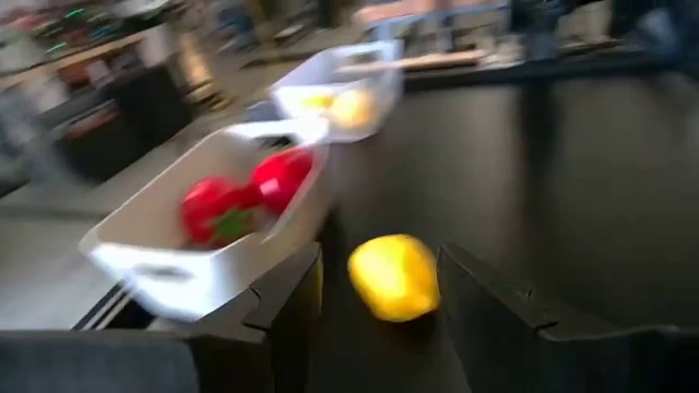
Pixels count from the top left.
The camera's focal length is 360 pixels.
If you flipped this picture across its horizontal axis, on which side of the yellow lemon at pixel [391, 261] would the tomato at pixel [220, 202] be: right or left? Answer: left
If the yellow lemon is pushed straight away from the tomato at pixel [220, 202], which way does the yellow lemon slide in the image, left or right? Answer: right
